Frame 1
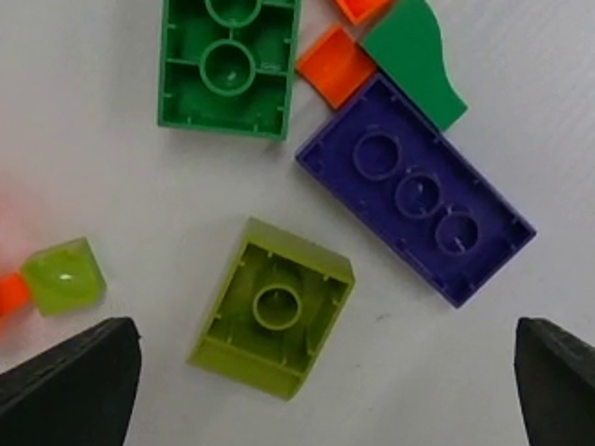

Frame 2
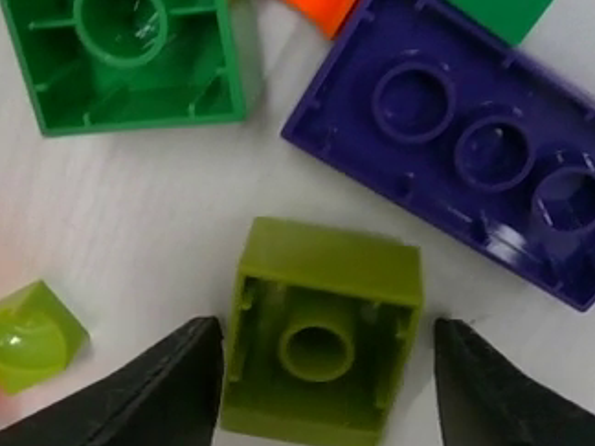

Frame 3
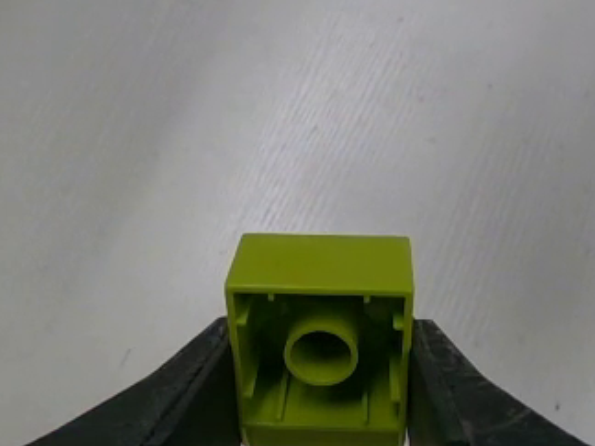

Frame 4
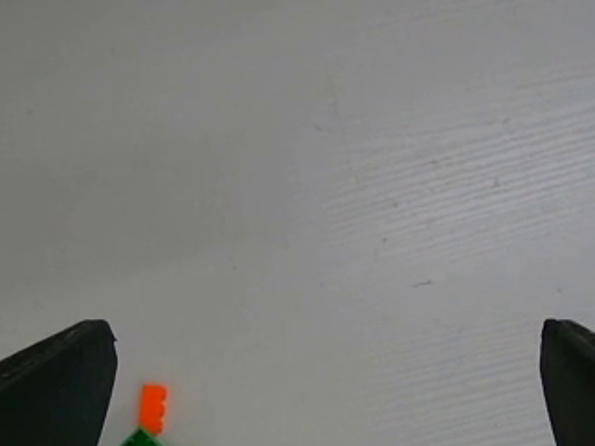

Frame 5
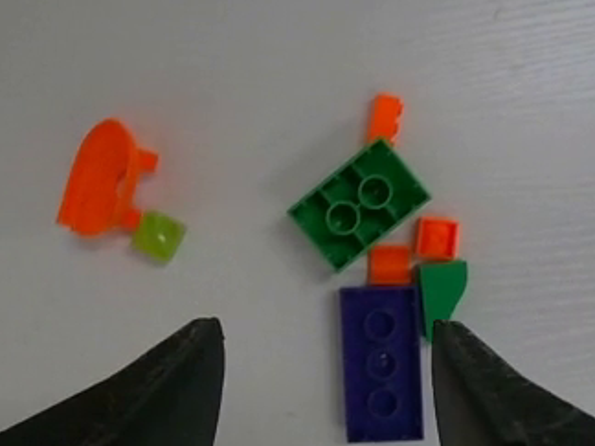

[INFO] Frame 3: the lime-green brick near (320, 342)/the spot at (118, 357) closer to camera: The lime-green brick near (320, 342)
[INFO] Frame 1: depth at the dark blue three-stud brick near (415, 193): 20.0 centimetres
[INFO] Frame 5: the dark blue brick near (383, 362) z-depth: 29.1 centimetres
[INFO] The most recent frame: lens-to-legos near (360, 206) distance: 28.7 centimetres
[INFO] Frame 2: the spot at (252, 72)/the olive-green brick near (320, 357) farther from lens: The olive-green brick near (320, 357)
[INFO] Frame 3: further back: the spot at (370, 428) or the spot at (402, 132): The spot at (402, 132)
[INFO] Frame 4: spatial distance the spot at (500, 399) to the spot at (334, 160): 15.0 centimetres
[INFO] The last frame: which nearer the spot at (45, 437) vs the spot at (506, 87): The spot at (45, 437)
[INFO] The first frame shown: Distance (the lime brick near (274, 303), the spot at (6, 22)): 10.2 centimetres
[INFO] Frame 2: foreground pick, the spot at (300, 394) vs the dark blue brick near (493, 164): The dark blue brick near (493, 164)
